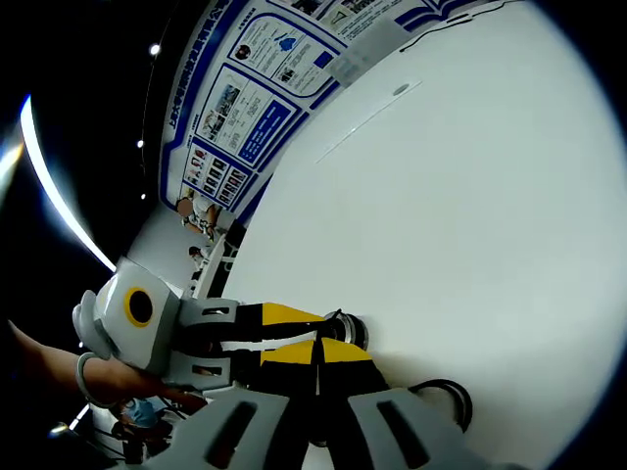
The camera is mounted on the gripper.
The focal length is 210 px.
1. Tell me which of the point at column 409, row 209 and the held wheel at column 350, row 329 is more distant from the lens.
[a] the point at column 409, row 209
[b] the held wheel at column 350, row 329
[a] the point at column 409, row 209
2. Looking at this photo, is the point at column 140, row 259 farther from the camera than the point at column 211, row 317?
[a] No
[b] Yes
[b] Yes
3. Which of the point at column 379, row 98 and the point at column 228, row 262 is at the greater distance from the camera?
[a] the point at column 228, row 262
[b] the point at column 379, row 98
[a] the point at column 228, row 262
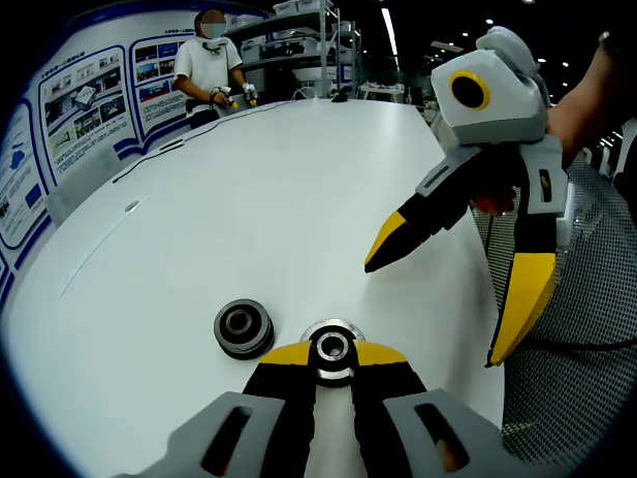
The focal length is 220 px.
4. Tell me which of the point at column 353, row 225 and the dark disc at column 243, row 326 is more distant from the lens.
[a] the dark disc at column 243, row 326
[b] the point at column 353, row 225
[b] the point at column 353, row 225
5. Looking at this photo, is the point at column 216, row 154 farther from the camera than the wheel at column 332, row 347?
[a] Yes
[b] No
[a] Yes
6. Which of the point at column 276, row 234 and the point at column 216, row 394 is at the greater distance from the camera?
[a] the point at column 276, row 234
[b] the point at column 216, row 394
[a] the point at column 276, row 234
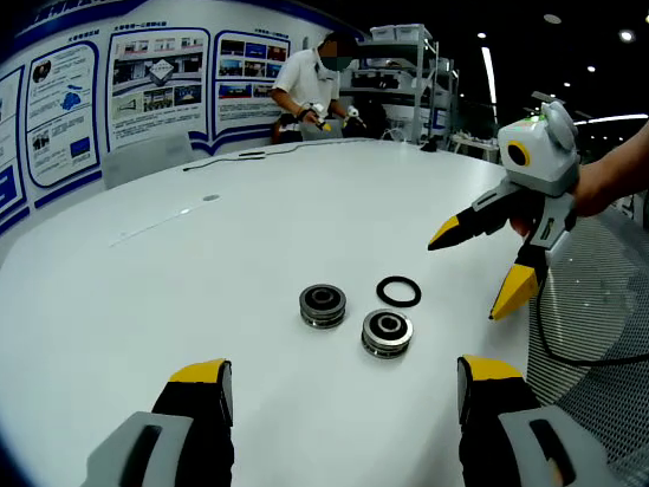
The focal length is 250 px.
7. Tell me which of the point at column 287, row 122 and the point at column 469, row 149 is more distant from the lens.
[a] the point at column 469, row 149
[b] the point at column 287, row 122
[a] the point at column 469, row 149
8. Looking at this photo, is the point at column 241, row 294 farther from the camera than the point at column 350, row 95?
[a] Yes
[b] No
[b] No
9. Which of the point at column 207, row 238 and the point at column 251, row 364 is at the greater distance from the camera?
[a] the point at column 251, row 364
[b] the point at column 207, row 238
[b] the point at column 207, row 238
